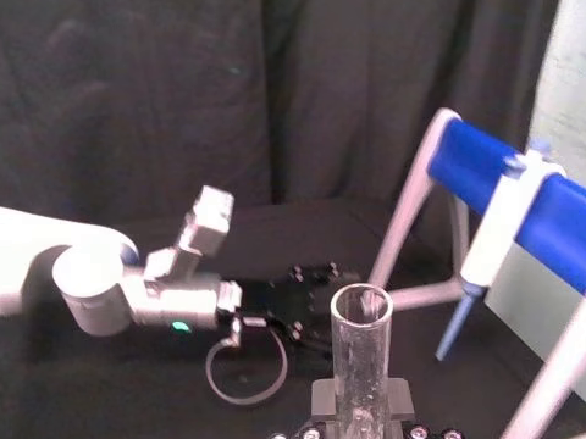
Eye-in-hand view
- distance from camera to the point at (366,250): 0.790 metres
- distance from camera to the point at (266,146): 0.857 metres
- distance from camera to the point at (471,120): 0.860 metres
